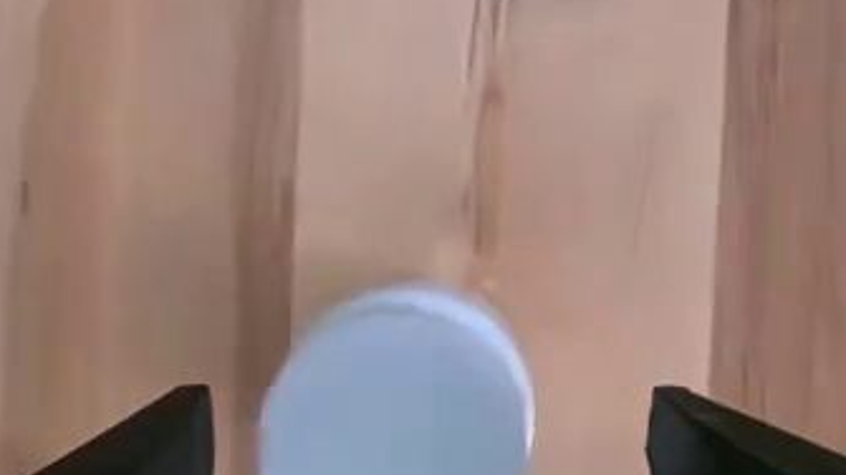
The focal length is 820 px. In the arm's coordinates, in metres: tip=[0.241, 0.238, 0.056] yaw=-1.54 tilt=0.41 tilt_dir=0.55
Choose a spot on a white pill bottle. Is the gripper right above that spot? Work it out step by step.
White pill bottle: pixel (397, 428)
Going straight down, the gripper lands at: (445, 412)
Error right in the picture ≈ -0.006 m
Error up in the picture ≈ -0.002 m
Picture right, in the arm's axes = (cos(yaw), sin(yaw)) = (cos(-1.54), sin(-1.54)) = (0.031, -1.000)
Picture up, in the arm's axes = (-sin(yaw), cos(yaw)) = (1.000, 0.031)
Move = error right × picture right + error up × picture up = -0.006 × (0.031, -1.000) + (-0.002) × (1.000, 0.031) = (-0.002, 0.006) m
New position = tip + move = (0.241, 0.238) + (-0.002, 0.006) = (0.239, 0.244) m
Length of the move = √((-0.002)² + 0.006²) = 0.006 m
Lined up (within 0.02 m)? 0.006 < 0.02, so yes
